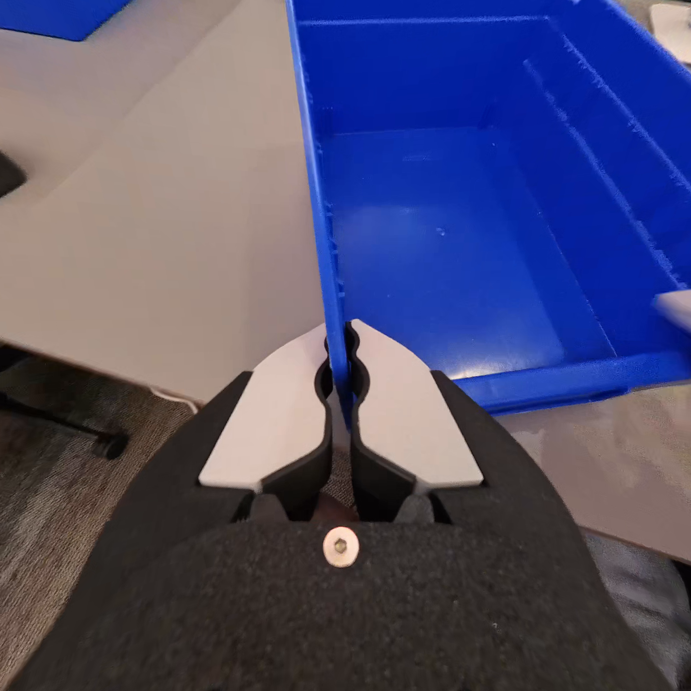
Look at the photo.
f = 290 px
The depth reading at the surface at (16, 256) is 22 centimeters.
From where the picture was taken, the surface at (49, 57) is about 38 centimeters away.
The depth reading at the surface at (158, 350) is 20 centimeters.
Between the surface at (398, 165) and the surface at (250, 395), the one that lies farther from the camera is the surface at (398, 165).
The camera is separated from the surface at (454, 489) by 6 centimeters.
